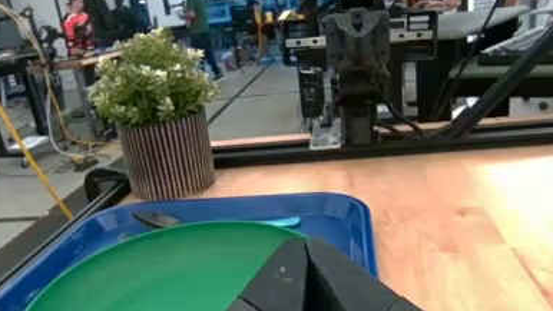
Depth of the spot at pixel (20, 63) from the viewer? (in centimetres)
425.4 centimetres
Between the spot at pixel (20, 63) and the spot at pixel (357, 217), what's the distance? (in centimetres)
457.7 centimetres
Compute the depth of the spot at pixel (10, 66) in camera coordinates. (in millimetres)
4201 millimetres
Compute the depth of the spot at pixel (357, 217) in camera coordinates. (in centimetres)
50.7 centimetres
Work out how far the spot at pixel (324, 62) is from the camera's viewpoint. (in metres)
0.590 metres
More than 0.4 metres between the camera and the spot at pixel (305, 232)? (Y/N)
Y
